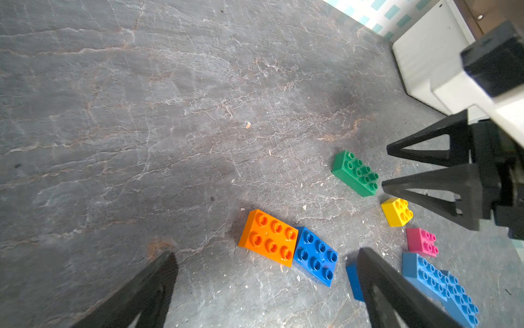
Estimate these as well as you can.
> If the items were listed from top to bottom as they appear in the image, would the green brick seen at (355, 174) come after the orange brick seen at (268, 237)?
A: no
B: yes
A
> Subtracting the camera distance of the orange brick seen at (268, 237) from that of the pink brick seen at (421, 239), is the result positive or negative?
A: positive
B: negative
A
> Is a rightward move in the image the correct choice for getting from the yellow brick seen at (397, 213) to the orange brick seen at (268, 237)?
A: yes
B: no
B
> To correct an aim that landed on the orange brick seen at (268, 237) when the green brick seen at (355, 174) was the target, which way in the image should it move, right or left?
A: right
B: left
A
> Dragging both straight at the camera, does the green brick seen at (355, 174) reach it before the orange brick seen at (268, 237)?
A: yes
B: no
B
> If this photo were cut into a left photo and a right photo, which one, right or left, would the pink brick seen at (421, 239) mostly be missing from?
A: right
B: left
B
